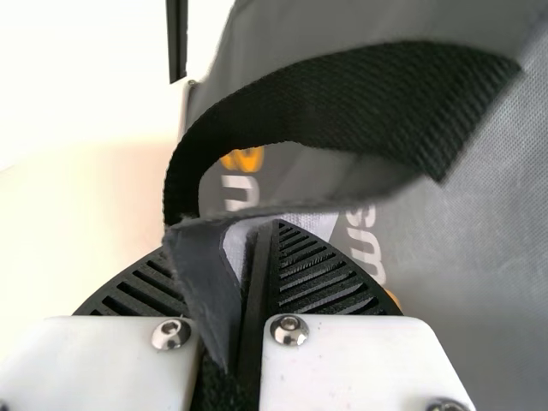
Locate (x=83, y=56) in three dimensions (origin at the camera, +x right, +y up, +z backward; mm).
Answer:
(-250, 188, -435)

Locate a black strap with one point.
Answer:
[342,103]

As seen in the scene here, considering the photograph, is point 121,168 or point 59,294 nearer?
point 59,294

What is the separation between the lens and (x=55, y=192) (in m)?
0.464

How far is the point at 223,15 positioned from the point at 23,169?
1.309ft

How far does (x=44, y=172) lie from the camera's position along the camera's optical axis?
473 millimetres

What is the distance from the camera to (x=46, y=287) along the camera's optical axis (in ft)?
1.341

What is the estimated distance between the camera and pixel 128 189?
0.491 m

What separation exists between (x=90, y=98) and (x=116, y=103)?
0.049m

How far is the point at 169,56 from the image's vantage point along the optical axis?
0.551 m

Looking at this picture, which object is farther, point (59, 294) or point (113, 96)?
point (113, 96)

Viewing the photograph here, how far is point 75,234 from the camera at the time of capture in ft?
1.461

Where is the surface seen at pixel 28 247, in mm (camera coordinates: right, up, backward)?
(-315, -61, -424)

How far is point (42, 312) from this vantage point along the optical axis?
39.6 cm

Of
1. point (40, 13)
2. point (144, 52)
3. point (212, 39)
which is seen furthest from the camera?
point (212, 39)

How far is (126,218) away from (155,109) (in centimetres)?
20.5

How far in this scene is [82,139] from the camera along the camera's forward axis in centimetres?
50.9

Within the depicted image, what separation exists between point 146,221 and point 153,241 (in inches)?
1.27
